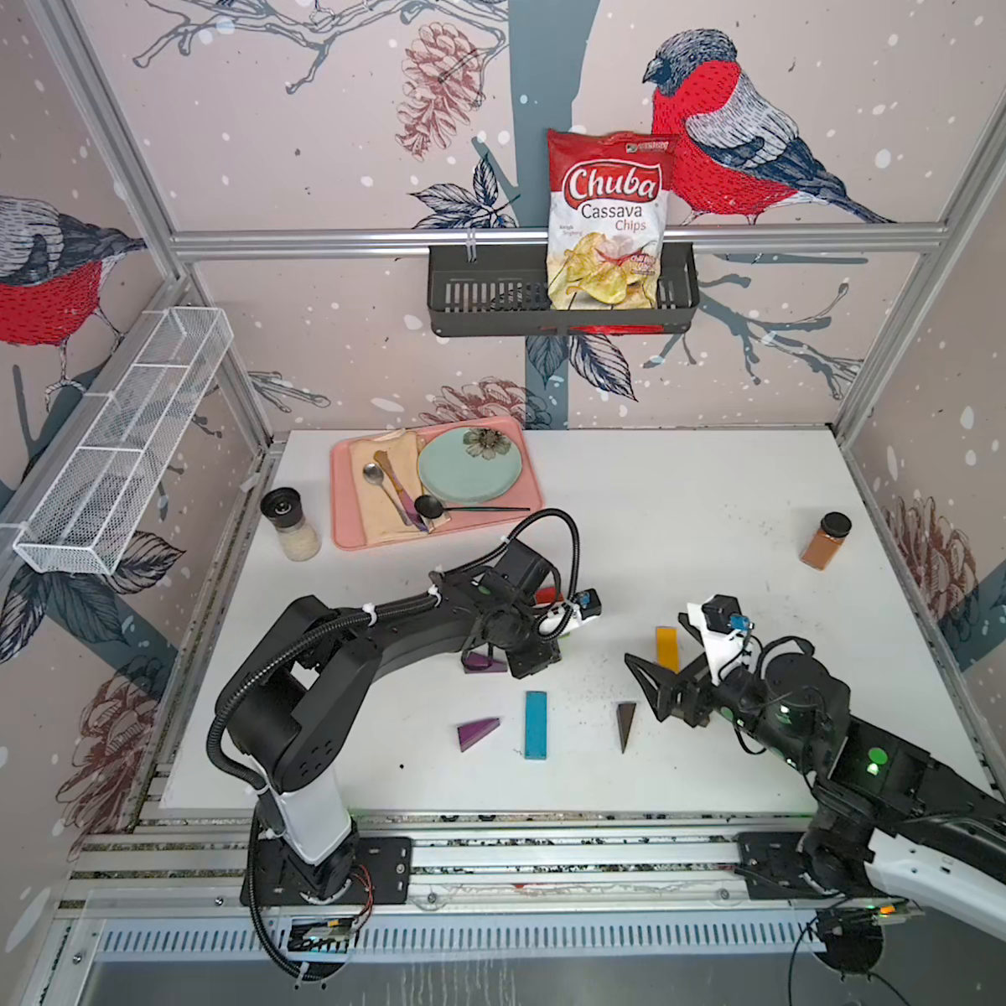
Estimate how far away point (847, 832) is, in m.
0.649
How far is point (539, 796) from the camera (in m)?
0.818
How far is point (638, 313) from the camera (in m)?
0.892
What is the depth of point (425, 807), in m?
0.804
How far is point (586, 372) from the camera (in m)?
1.183
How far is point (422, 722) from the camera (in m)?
0.863
